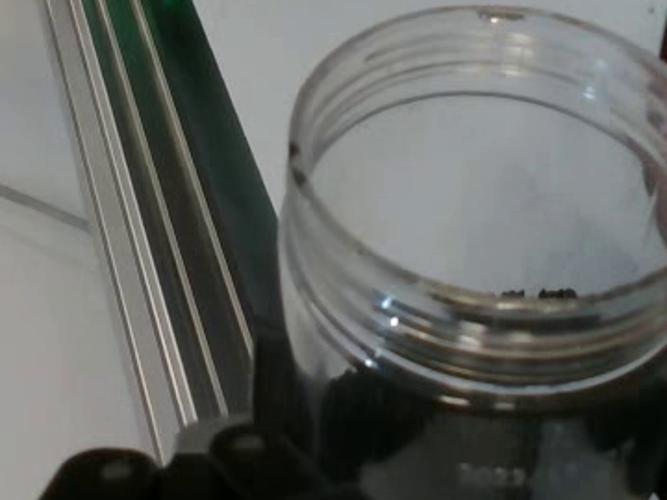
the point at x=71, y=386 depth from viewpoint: 63 cm
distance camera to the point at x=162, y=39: 77 cm
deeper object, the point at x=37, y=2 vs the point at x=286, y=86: the point at x=37, y=2
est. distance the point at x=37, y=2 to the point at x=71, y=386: 33 cm
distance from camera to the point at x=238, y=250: 66 cm
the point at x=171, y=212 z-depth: 64 cm
